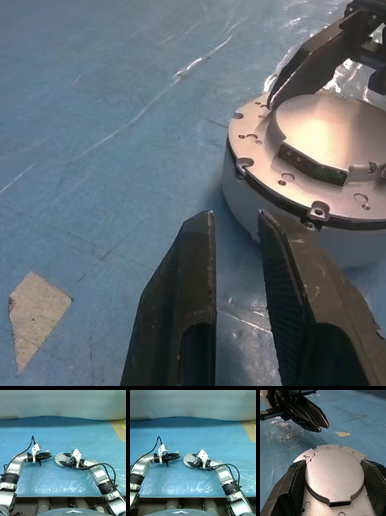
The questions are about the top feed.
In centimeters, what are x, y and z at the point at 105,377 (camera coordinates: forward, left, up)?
(11.7, 3.1, -6.6)

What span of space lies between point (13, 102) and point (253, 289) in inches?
7.84

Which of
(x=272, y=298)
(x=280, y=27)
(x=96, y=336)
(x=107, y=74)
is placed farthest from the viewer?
(x=280, y=27)

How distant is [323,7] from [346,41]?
248 mm

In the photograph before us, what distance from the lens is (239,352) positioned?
0.12 metres

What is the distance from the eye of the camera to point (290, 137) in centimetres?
13.5

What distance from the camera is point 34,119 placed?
212 mm

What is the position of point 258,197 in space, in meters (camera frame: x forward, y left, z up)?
(0.131, -0.026, -0.002)

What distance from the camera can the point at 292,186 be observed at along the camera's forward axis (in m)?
0.12

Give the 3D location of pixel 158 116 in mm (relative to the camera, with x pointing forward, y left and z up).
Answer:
(217, 23, 50)

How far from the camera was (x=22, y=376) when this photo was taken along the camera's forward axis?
0.381 feet

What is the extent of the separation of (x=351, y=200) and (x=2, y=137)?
195 mm

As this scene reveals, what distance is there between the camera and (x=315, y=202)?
4.71 inches

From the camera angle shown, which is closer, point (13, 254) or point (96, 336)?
point (96, 336)

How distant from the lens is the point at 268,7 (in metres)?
0.36

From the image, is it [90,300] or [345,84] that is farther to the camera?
[345,84]

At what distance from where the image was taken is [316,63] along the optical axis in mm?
160

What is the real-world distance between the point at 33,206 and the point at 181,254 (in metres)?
0.12

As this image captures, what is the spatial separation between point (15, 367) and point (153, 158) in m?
0.12

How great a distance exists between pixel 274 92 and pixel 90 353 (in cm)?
13.7

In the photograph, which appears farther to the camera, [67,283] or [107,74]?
[107,74]

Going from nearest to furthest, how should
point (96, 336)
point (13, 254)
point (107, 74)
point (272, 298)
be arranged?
point (272, 298) < point (96, 336) < point (13, 254) < point (107, 74)

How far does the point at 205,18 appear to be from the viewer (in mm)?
336
